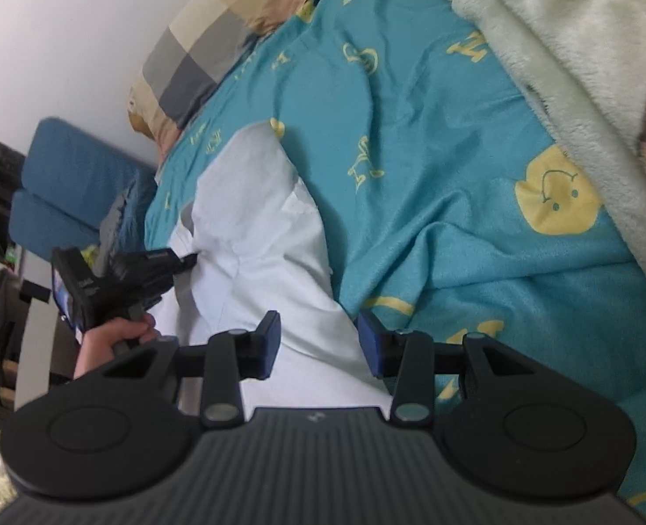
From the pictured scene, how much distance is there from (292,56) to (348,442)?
618 millimetres

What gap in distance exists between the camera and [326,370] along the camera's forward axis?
197 mm

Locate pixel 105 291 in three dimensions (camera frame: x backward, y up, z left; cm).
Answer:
(-29.3, -3.5, 23.2)

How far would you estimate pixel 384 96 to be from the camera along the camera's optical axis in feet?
1.067

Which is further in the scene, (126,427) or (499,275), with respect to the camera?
(499,275)

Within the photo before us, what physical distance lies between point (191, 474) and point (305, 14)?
31.50 inches

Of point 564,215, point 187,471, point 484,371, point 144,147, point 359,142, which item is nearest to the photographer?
point 187,471

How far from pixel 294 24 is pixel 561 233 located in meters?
0.691

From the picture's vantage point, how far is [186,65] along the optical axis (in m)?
0.760

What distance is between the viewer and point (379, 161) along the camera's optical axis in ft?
0.948

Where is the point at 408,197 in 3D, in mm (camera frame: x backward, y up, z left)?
(-236, 48, -64)

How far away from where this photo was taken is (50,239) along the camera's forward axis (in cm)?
117.2

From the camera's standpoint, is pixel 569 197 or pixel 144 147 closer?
pixel 569 197

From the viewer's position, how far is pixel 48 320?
25.26 inches

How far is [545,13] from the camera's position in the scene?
0.307 feet

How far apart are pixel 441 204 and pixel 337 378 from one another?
13.2 cm

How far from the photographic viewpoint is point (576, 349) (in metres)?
0.138

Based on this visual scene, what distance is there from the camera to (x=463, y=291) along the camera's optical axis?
0.633ft

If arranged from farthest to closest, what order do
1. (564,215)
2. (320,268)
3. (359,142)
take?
(359,142) → (320,268) → (564,215)

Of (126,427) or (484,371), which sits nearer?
(126,427)

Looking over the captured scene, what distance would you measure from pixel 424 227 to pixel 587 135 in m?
0.122

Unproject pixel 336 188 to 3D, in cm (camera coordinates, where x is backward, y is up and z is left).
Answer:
(-30.9, 7.2, -1.3)

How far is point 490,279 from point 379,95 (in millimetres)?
251
